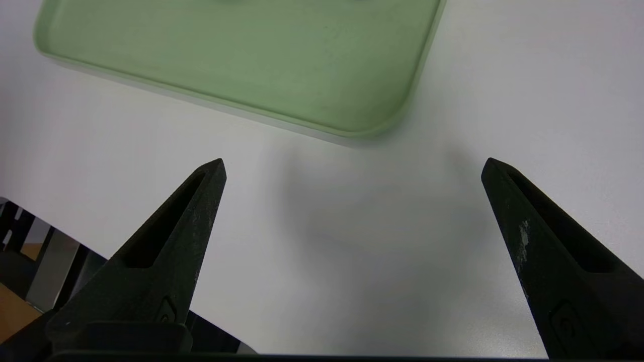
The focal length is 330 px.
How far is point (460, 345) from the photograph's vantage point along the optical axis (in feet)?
0.545

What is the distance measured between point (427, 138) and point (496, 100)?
0.135 ft

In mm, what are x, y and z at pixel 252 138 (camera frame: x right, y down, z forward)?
(-51, -32, 228)

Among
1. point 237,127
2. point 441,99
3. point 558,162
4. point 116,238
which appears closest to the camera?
point 558,162

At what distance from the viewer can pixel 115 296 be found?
6.5cm

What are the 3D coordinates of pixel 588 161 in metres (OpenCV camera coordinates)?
(0.130, -0.011, 0.159)

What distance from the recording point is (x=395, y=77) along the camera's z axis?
0.198 meters

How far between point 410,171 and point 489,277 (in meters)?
0.069

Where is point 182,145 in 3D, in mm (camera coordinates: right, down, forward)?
(-108, -29, 248)

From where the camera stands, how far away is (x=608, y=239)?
0.152 metres

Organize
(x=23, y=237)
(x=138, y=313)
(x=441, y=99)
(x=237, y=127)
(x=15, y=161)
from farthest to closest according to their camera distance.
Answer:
(x=23, y=237) > (x=15, y=161) > (x=237, y=127) > (x=441, y=99) > (x=138, y=313)

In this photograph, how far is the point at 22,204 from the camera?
0.304m

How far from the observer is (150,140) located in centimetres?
26.1

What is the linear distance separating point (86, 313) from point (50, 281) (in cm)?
47.4

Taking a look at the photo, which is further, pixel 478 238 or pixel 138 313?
pixel 478 238

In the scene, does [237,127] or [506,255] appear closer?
[506,255]

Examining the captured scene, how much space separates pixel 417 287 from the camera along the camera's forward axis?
6.99 inches

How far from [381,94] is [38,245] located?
1.717 feet

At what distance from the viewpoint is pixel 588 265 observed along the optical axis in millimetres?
75

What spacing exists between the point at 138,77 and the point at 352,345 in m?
0.265

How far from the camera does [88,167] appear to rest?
28.0 cm

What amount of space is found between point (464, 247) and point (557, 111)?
8.5cm

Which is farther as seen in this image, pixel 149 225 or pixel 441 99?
pixel 441 99
